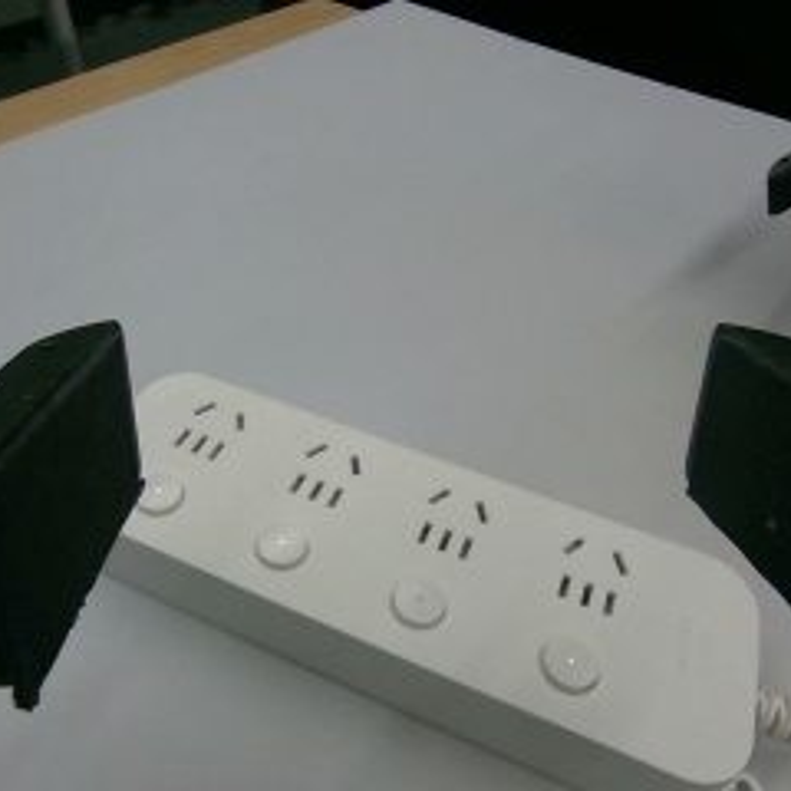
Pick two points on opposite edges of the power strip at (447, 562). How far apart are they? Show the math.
True size ≈ 7.3 cm
Edges: (396, 706), (480, 474)
Size in pixels = sqrt((480 - 396)^2 + (706 - 474)^2) = 247 px
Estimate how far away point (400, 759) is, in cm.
19.8
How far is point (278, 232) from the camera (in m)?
0.38
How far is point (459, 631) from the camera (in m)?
0.19
